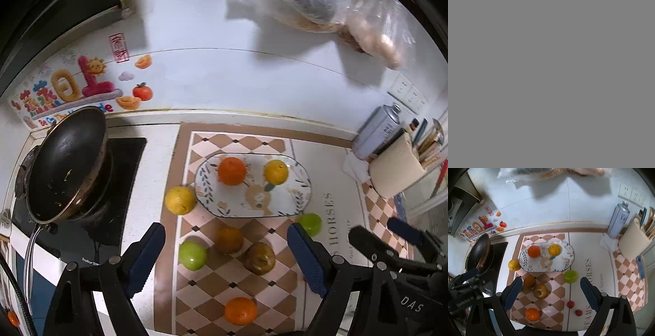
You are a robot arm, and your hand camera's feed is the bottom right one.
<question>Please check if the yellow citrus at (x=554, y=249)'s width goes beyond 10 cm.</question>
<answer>No.</answer>
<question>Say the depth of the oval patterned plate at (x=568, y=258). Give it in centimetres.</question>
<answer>37.1 cm.</answer>
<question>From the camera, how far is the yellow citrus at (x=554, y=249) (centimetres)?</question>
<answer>35.1 cm.</answer>
